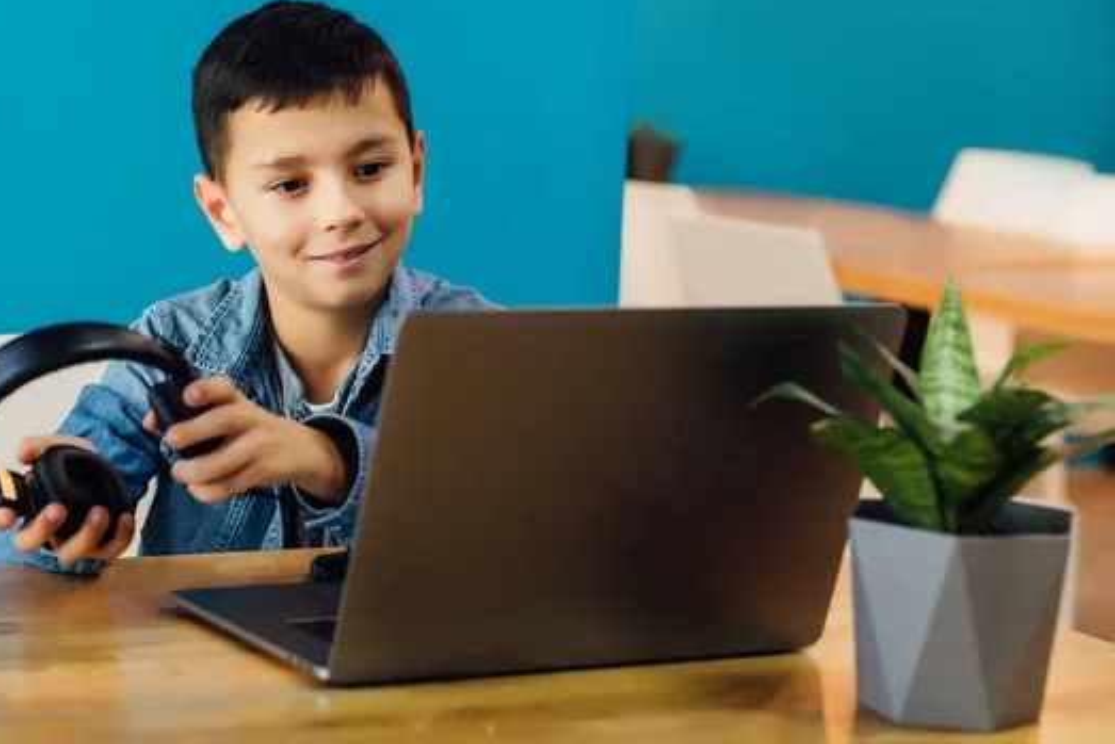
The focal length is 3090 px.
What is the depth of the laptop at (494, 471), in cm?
133.9
